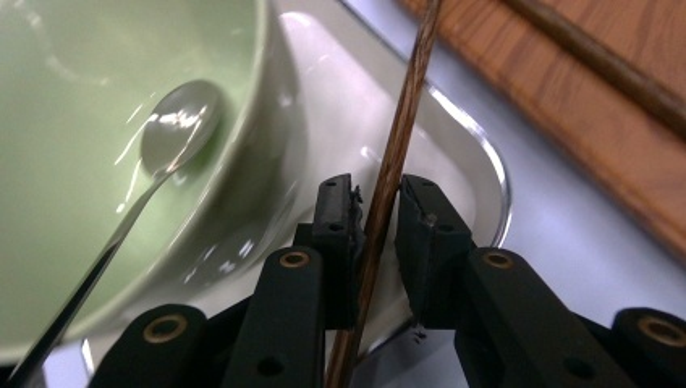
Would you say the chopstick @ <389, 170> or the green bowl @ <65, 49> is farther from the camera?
green bowl

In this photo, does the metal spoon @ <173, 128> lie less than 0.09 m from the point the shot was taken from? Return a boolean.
false

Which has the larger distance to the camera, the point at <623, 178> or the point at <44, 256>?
point at <44, 256>

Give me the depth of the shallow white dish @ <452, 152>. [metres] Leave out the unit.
0.115

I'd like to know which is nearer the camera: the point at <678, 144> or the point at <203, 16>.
point at <678, 144>

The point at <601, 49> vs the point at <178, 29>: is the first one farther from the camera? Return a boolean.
false

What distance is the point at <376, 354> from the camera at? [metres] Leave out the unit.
0.110

